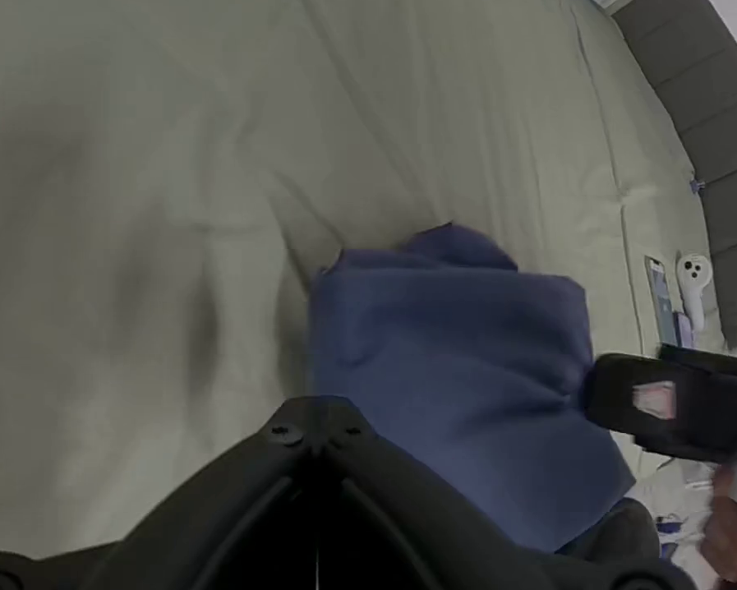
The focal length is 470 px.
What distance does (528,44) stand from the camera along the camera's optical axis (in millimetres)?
499

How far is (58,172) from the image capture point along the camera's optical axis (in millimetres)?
137

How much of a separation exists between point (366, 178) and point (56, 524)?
212mm

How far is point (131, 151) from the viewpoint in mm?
158

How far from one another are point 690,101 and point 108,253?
4.239 ft

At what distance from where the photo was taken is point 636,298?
533 millimetres

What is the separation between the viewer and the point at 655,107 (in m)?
0.950

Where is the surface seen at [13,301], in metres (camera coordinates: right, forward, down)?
(-0.112, 0.121, 0.007)

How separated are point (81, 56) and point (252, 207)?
0.322 ft

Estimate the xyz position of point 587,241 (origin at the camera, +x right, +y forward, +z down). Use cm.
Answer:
(22.5, 44.9, -4.7)

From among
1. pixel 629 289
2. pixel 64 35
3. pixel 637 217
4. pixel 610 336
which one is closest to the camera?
pixel 64 35

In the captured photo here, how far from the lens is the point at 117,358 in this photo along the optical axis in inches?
5.62

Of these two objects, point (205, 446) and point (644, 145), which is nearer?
point (205, 446)

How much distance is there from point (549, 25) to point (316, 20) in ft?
1.751

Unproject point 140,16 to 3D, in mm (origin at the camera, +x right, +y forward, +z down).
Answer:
(-103, 166, -123)

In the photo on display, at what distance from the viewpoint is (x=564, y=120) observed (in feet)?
1.637

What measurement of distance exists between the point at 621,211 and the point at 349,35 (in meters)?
0.475

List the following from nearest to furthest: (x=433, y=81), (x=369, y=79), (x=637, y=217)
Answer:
1. (x=369, y=79)
2. (x=433, y=81)
3. (x=637, y=217)

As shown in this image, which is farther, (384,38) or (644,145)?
(644,145)

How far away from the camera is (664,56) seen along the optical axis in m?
0.994

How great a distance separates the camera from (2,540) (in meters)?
0.103

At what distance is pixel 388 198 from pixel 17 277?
0.613ft
